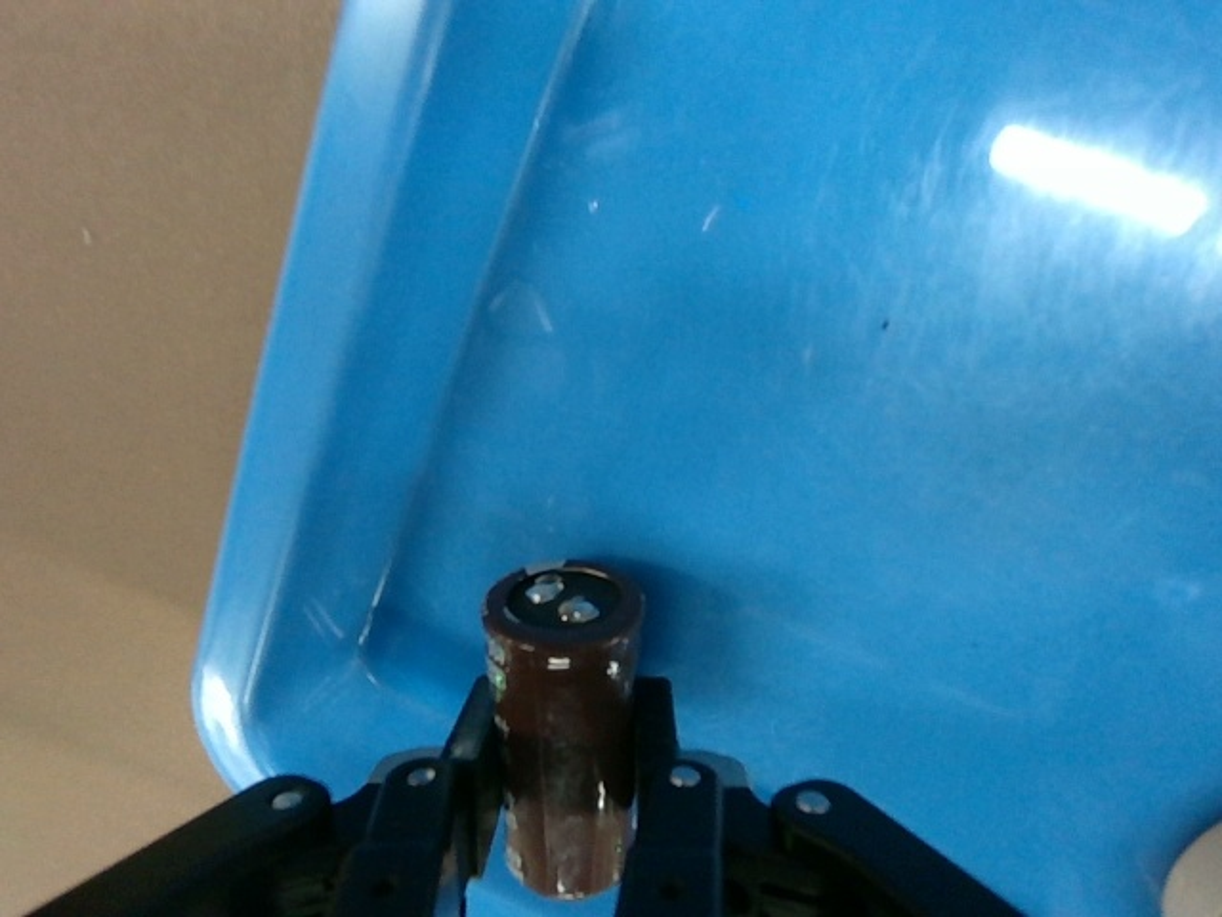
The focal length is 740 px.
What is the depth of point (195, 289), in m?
0.15
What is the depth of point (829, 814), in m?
0.11
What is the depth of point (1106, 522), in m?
0.13
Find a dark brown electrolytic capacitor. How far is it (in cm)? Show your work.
Pixel: (564, 652)
Opposite edges: (501, 732), (631, 732)
Span in pixels = 631 - 501 = 130 px
Physical span ≈ 2.4 cm
Distance = focal length × physical span / span in pixels = 740 × 2.4 / 130 = 13.7 cm
